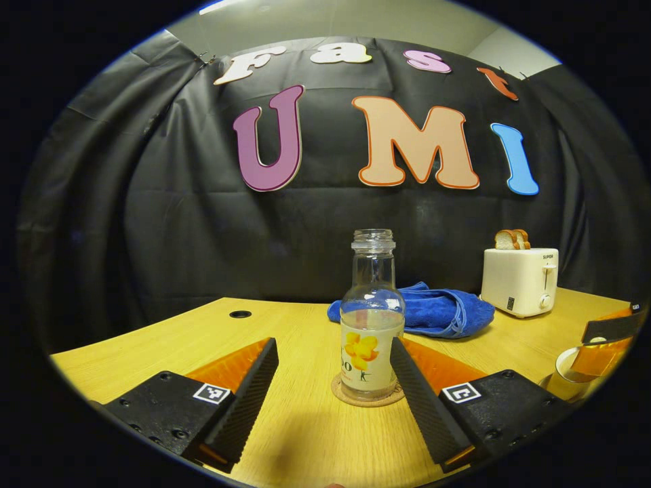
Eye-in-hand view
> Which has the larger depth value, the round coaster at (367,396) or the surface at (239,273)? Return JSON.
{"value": "surface at (239,273)"}
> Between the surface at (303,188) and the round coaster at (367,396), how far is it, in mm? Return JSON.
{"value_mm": 493}
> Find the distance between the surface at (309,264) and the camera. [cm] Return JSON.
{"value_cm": 53.2}
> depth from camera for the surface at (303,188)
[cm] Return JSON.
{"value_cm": 51.7}
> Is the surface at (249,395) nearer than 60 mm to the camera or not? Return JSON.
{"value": false}
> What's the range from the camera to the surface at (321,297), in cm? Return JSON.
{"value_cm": 53.7}
